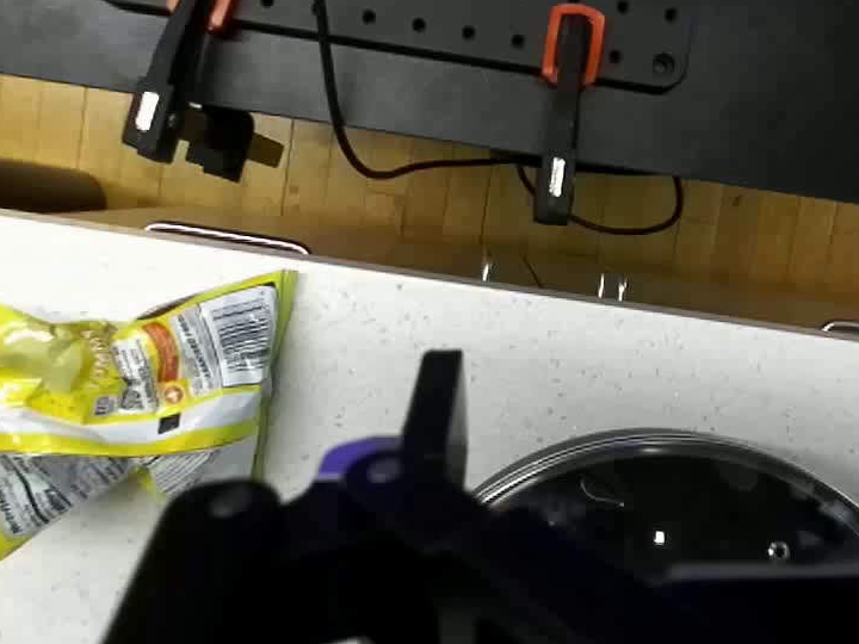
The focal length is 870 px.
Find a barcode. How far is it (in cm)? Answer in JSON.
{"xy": [239, 314], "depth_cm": 39.6}
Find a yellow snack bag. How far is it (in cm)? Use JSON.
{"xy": [69, 403], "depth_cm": 36.7}
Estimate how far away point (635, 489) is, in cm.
39.8
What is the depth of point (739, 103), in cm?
46.7
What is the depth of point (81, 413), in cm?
36.9
